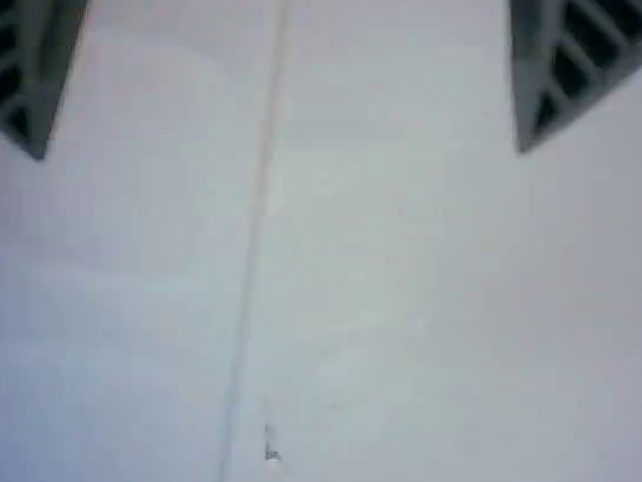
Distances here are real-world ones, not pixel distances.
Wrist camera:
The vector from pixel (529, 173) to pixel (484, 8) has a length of 8.5 centimetres.
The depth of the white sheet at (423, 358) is 24.3 centimetres.
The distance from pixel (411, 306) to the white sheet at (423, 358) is 2.4 centimetres.
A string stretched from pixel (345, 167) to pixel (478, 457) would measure 14.3 centimetres.
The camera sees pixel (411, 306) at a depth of 24.7 centimetres.
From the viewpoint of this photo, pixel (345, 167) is 25.5 centimetres away.
